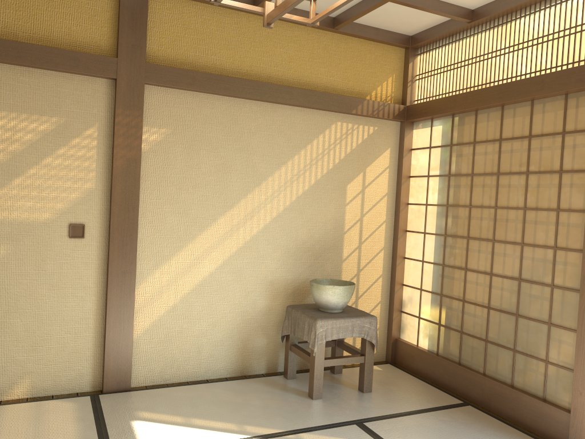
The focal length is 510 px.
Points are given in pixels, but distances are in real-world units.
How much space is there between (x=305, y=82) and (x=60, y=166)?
2.03m

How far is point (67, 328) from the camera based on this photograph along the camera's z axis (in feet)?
11.6

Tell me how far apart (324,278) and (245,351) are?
91 cm

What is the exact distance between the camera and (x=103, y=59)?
349 cm

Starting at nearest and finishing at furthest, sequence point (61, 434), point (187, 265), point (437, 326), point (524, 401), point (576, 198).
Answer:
1. point (61, 434)
2. point (576, 198)
3. point (524, 401)
4. point (187, 265)
5. point (437, 326)

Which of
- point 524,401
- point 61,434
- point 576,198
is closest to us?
point 61,434

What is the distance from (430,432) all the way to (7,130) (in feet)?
11.1

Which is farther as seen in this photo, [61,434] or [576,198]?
[576,198]

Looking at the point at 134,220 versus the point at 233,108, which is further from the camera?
the point at 233,108

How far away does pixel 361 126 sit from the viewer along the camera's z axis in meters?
4.50

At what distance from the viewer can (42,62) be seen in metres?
3.33

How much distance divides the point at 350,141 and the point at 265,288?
1483 mm

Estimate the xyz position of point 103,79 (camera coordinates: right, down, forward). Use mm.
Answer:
(-1332, -986, 3563)

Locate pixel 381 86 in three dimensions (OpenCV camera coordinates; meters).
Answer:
(0.80, -1.20, 4.57)

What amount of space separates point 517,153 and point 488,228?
590 mm

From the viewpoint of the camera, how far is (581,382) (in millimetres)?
3015

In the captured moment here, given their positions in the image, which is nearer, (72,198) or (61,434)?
(61,434)

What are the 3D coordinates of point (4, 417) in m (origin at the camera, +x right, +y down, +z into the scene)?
(-1.78, 1.22, 3.13)

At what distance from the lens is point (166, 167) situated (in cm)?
378

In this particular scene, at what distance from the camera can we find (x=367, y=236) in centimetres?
459

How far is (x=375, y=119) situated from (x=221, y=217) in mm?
1668

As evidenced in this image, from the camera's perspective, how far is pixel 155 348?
382 centimetres

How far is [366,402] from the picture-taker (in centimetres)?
369
